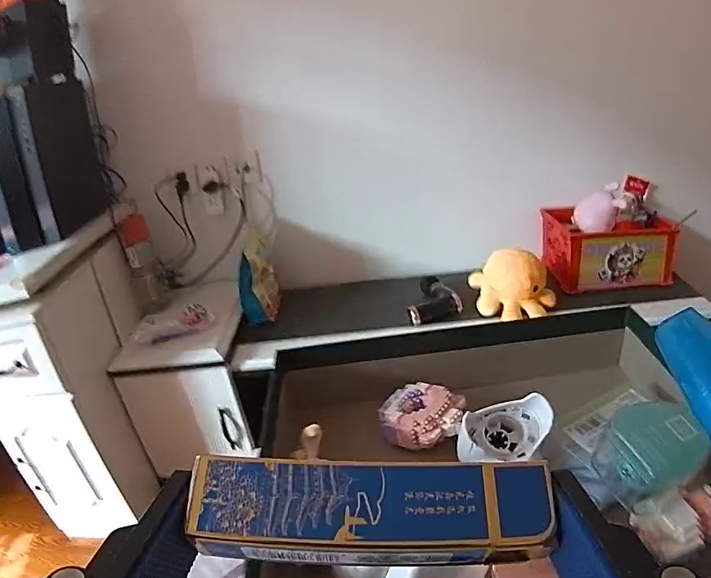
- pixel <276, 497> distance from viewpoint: 9.4cm
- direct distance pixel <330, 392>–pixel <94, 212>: 103.1cm
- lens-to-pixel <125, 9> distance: 108.2cm
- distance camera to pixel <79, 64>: 111.6cm
